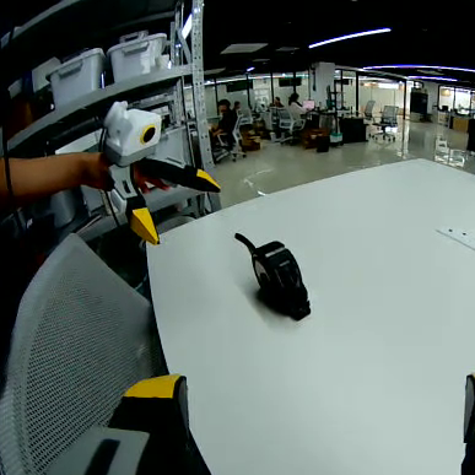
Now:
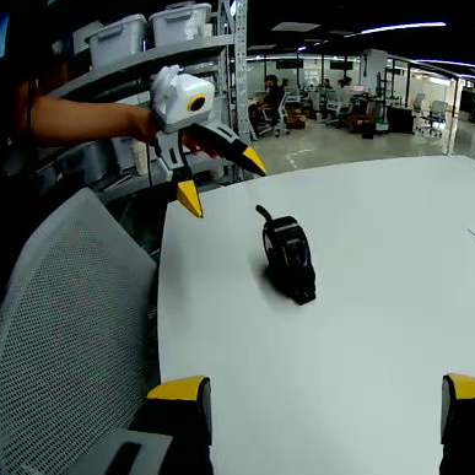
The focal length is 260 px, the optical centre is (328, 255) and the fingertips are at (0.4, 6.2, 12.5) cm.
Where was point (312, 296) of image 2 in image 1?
[307, 311]
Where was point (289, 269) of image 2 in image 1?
[284, 290]
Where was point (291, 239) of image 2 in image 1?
[282, 262]
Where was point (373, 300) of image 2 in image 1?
[363, 307]
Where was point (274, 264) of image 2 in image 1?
[267, 287]
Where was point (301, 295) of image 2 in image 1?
[297, 311]
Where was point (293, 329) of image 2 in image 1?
[294, 345]
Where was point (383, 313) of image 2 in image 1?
[374, 318]
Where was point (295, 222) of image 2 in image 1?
[282, 246]
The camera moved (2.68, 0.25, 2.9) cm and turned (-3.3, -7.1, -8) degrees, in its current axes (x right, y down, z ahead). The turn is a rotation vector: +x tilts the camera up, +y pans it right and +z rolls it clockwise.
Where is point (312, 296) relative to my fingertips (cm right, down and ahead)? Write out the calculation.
Same point in image 1: (307, 311)
Lens distortion: small
With the camera's turn undone = (307, 311) rotated by (3.3, 7.1, 8) degrees = (333, 294)
Parallax in x = 333 - 312 = 21 px
Pixels from centre = 333 - 328 = 5 px
Depth = (focal length * move right - pixels from centre * move ahead) / parallax = (260 * 2.68 - 5 * 2.9) / 21 = (696.8 - 14.5) / 21 = 682.3 / 21 = 32.5 cm
Right of the camera = (x - centre x) * depth / focal length = (312 - 328) * 32.5 / 260 = -2.0 cm
Down from the camera = (y - centre y) * depth / focal length = (296 - 255) * 32.5 / 260 = 5.1 cm
From the fingertips = (right, down, depth) - fingertips = (-2.0, 5.1, 32.5) - (0.4, 6.2, 12.5) = (-2.4, -1.1, 20.0) cm
If I closed now, would that point be between the fingertips? no
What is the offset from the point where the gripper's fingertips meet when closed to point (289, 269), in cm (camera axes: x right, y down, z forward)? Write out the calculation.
Same point in image 1: (284, 290)
Lens distortion: small
With the camera's turn undone = (284, 290) rotated by (3.3, 7.1, 8) degrees = (313, 270)
Parallax in x = 313 - 289 = 24 px
Pixels from centre = 313 - 328 = -15 px
Depth = (focal length * move right - pixels from centre * move ahead) / parallax = (260 * 2.68 - (-15) * 2.9) / 24 = (696.8 - (-43.5)) / 24 = 740.3 / 24 = 30.8 cm
Right of the camera ~ -4.8 cm
Down from the camera ~ 1.6 cm
From the fingertips = (right, down, depth) - fingertips = (-4.8, 1.6, 30.8) - (0.4, 6.2, 12.5) = (-5.2, -4.6, 18.3) cm
If I closed now, would that point be between the fingertips? no
